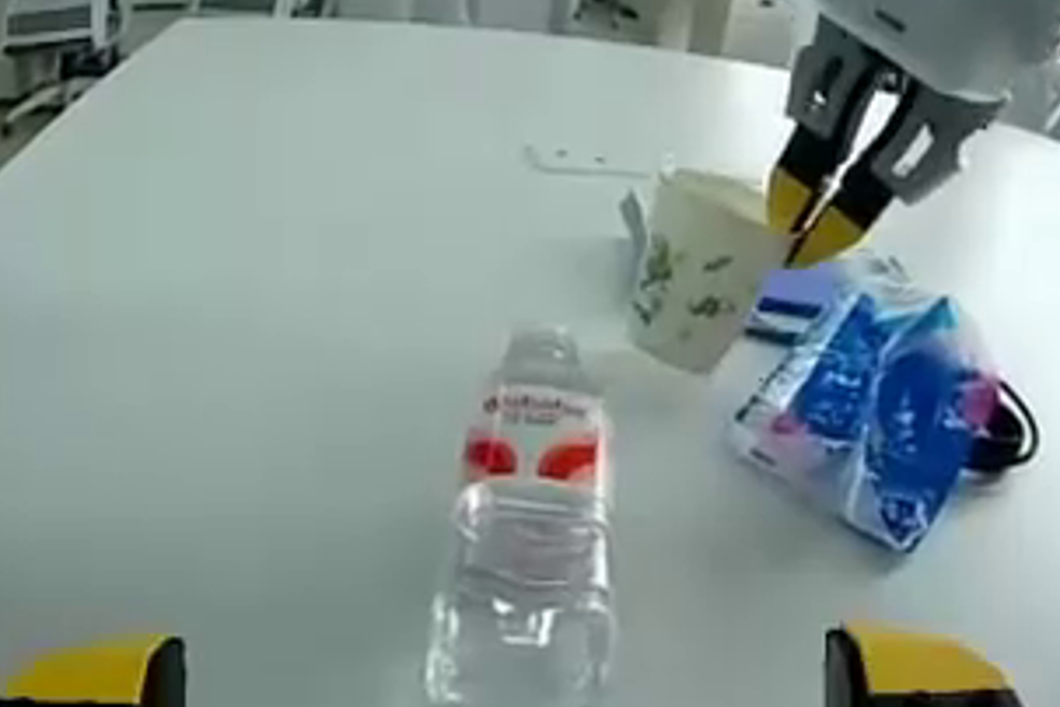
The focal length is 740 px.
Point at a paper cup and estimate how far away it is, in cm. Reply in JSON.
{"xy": [711, 246], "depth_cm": 31.4}
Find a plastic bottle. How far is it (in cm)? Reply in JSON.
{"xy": [526, 603], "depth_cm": 20.0}
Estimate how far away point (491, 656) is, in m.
0.215
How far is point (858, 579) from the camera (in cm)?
26.6
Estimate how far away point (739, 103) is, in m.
0.923
